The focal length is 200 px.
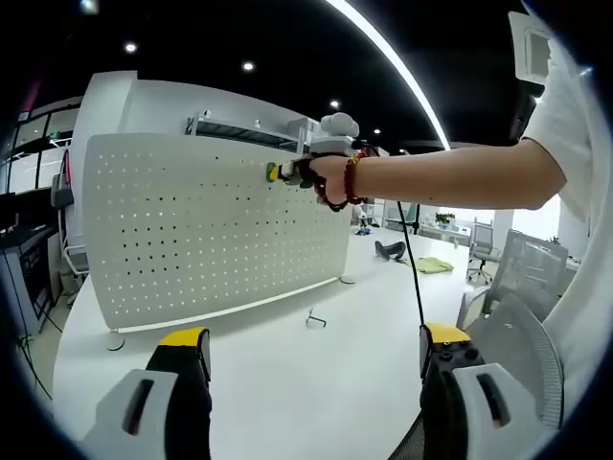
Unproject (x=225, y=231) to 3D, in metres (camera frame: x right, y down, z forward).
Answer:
(-0.172, -0.007, 0.382)

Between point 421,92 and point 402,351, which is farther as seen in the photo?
point 421,92

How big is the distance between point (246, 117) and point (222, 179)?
9.713ft

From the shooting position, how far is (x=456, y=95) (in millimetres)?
2058

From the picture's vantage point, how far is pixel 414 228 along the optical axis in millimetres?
2081

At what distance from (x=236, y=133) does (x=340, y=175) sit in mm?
2607

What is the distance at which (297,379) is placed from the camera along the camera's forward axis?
258 millimetres

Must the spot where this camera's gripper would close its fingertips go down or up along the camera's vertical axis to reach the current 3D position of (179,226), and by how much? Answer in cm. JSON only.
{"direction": "up", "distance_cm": 6.5}

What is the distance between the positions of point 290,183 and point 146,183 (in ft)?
0.871

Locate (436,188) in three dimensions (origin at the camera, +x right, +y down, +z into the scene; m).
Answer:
(0.129, -0.048, 0.177)

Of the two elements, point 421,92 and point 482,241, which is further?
point 482,241

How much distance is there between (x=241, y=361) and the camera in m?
0.279

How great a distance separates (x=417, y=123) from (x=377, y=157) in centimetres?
474.7

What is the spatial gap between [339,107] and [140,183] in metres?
4.211

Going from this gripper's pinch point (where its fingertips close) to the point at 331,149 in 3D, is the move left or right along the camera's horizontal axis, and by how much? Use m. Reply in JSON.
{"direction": "right", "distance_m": 0.033}

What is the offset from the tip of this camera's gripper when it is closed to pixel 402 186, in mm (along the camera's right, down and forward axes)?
(102, -103, 77)

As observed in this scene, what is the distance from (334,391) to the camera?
0.237m

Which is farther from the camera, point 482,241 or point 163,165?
point 482,241

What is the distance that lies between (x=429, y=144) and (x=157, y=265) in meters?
5.800

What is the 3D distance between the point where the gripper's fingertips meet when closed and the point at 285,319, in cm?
33.6

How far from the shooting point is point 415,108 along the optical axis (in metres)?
3.000

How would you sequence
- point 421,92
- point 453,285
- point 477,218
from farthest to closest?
point 477,218
point 421,92
point 453,285

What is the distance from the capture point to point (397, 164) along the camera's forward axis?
0.662 ft

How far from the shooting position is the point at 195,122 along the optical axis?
1.615 metres

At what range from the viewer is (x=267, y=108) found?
9.357 ft

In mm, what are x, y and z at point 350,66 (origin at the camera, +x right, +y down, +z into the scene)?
(555, -2400, 2119)

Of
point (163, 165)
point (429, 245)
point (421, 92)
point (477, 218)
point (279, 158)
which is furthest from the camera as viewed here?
point (477, 218)
